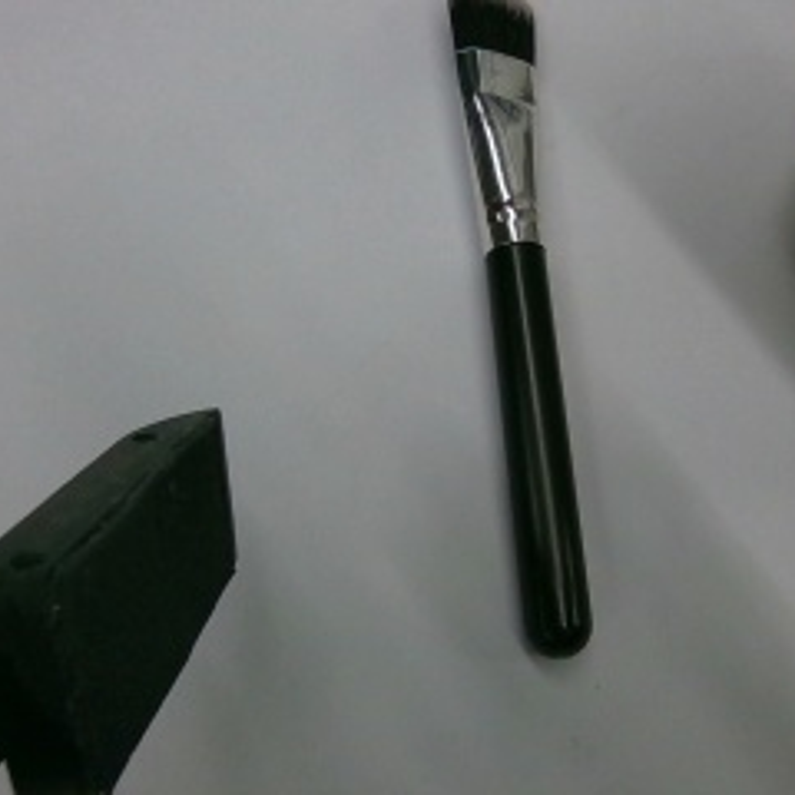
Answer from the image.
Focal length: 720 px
Camera-to-brush @ (515, 256) range?
Options: 0.09 metres | 0.04 metres | 0.14 metres | 0.06 metres
0.14 metres
How wide is the black handle @ (525, 336) from the gripper's point of view? Round it.
0.01 metres
Give the true size of the black handle @ (525, 336) along its longest axis.
Options: 0.04 metres | 0.14 metres | 0.28 metres | 0.07 metres
0.07 metres
